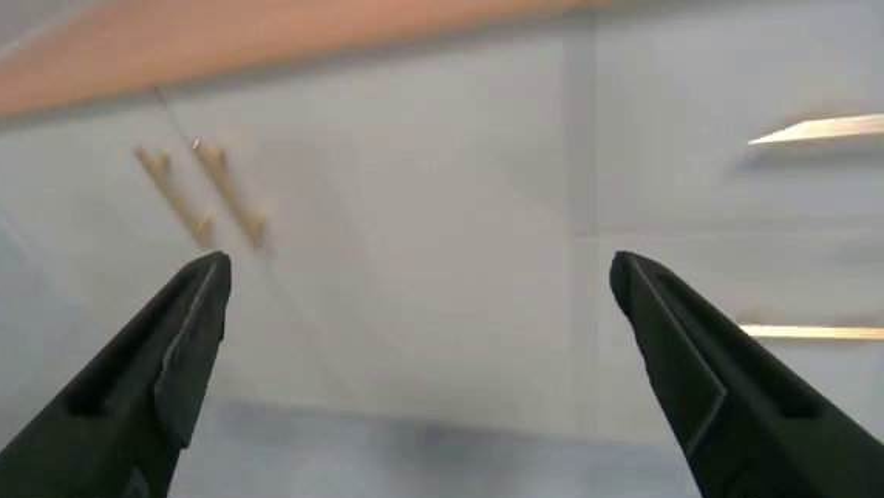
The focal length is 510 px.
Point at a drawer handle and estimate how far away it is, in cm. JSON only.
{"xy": [251, 218], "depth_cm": 61.3}
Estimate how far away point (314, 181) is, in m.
0.541
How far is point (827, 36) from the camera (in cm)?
33.7
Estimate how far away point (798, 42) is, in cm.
34.3
